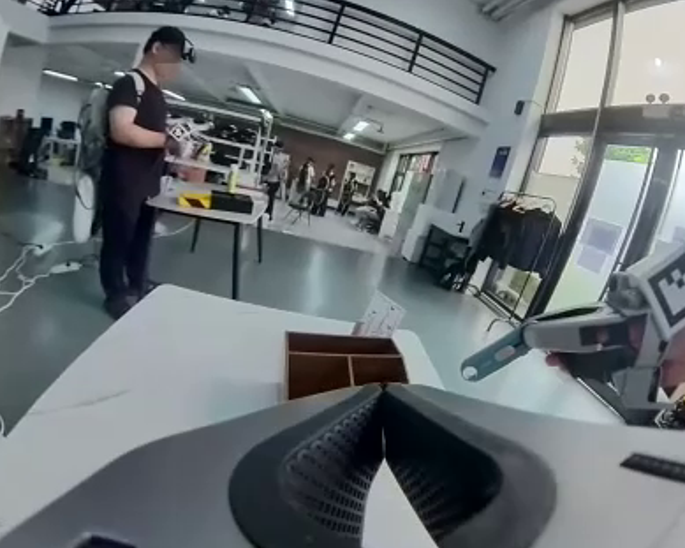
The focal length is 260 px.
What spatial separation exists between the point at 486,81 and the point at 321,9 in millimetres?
2910

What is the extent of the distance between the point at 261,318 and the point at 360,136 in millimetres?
5266

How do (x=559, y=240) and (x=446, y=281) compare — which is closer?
(x=559, y=240)

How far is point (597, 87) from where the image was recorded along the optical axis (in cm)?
185.1

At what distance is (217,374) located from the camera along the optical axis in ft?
1.47

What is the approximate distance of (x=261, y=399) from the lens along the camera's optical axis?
0.43 metres

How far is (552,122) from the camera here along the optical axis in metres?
2.51

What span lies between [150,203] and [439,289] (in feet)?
10.60

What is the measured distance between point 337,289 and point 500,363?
2.46 meters

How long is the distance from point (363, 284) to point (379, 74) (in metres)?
2.86

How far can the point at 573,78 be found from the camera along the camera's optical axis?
2210 millimetres

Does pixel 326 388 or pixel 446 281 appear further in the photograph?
pixel 446 281

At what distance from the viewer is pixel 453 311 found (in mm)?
2878

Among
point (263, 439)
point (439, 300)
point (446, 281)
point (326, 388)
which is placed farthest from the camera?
point (446, 281)

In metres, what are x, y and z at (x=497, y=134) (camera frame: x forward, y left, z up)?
(3.192, -2.236, 2.038)

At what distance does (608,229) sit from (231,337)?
310.9cm

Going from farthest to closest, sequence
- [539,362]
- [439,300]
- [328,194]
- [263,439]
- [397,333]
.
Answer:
[328,194] > [439,300] > [539,362] > [397,333] > [263,439]

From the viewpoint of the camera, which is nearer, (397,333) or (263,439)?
(263,439)

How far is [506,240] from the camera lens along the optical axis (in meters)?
2.62

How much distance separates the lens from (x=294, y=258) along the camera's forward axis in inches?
126.94

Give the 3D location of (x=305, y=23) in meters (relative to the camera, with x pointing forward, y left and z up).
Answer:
(2.919, 0.639, 3.547)

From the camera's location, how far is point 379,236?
4.98 metres

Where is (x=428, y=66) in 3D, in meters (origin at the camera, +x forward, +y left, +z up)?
(3.249, -1.249, 3.184)
